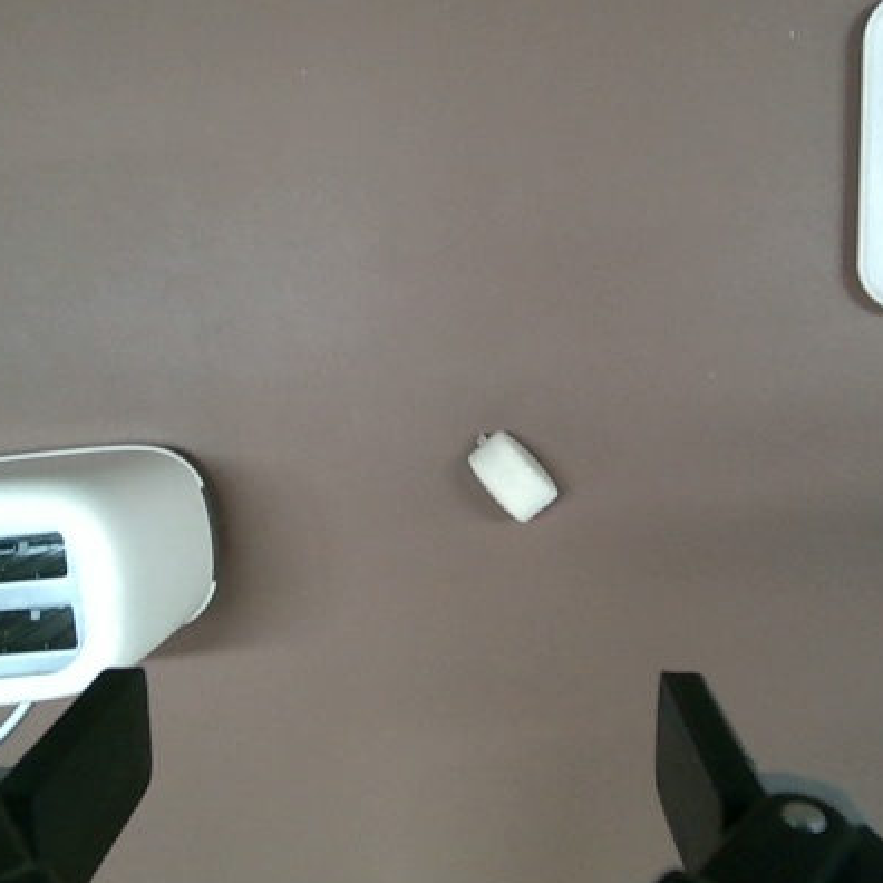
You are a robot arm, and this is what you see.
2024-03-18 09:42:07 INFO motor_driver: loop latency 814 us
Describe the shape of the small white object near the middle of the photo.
It is a short, stubby barrel shape with a tiny nub at one end.
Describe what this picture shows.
Dark gripper fingers reach in from the bottom of a view of a plain brownish surface, with a white toaster on the left, a small white object near the middle and part of a white item at the right edge.
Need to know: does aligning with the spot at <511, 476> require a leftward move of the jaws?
nope
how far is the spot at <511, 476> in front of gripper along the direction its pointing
About 42.7 cm.
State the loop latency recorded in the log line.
814 us
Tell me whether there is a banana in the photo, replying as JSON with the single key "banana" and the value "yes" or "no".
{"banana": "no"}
